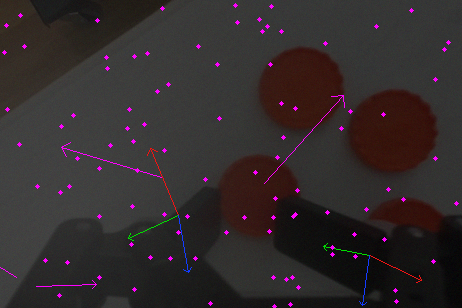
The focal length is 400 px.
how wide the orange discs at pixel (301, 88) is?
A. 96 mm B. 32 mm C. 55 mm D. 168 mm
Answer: B.
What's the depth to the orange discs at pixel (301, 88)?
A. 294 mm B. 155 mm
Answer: B.
